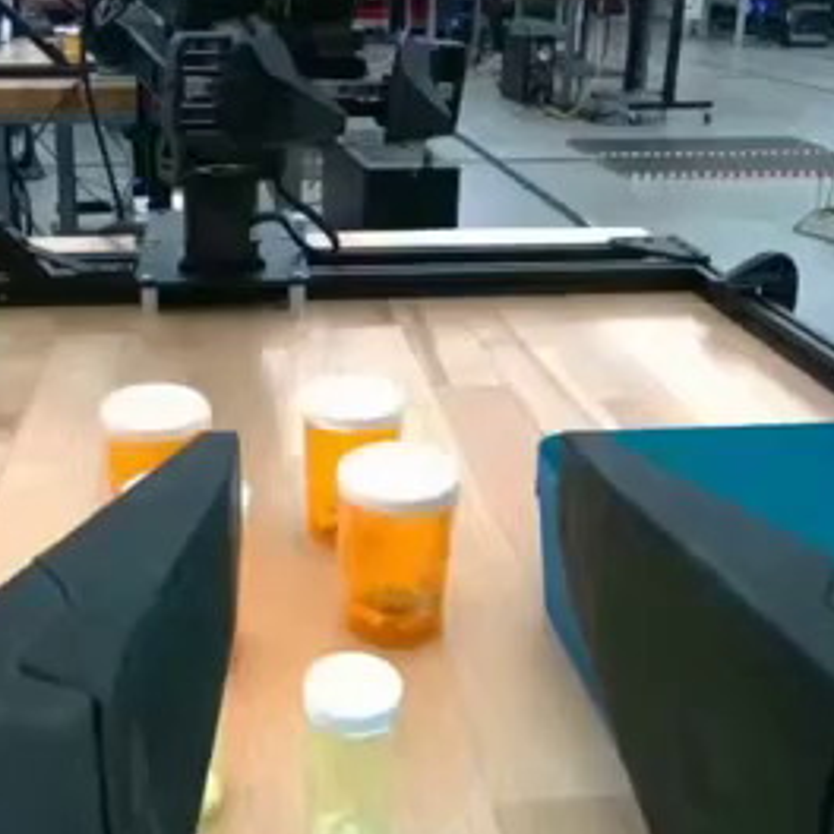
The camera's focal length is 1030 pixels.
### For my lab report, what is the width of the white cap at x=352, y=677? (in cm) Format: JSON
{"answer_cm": 2.5}

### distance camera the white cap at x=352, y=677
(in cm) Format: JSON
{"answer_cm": 28.1}

